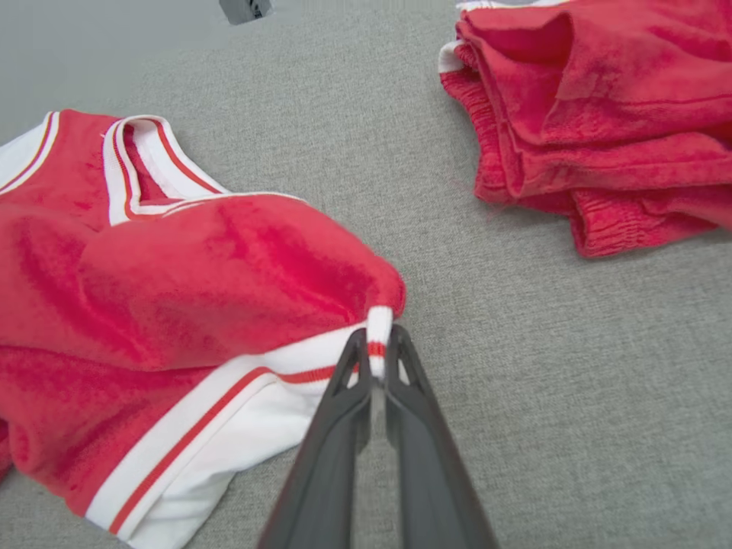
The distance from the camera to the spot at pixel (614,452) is 4.8 inches.
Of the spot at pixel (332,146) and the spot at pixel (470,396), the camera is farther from the spot at pixel (332,146).
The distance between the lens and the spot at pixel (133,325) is 4.7 inches.
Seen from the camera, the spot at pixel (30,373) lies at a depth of 4.6 inches.
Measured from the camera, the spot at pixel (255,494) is 5.1 inches away.
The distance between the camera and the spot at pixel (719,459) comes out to 4.5 inches.
